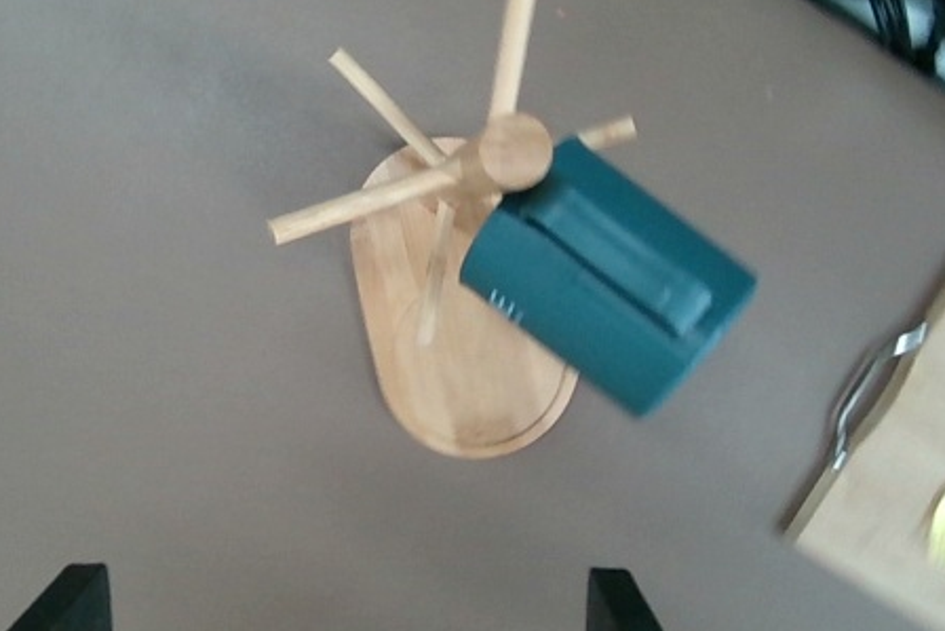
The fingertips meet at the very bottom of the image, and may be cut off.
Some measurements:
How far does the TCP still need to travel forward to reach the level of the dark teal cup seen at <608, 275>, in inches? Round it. 6
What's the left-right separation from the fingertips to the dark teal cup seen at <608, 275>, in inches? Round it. 3 to the right
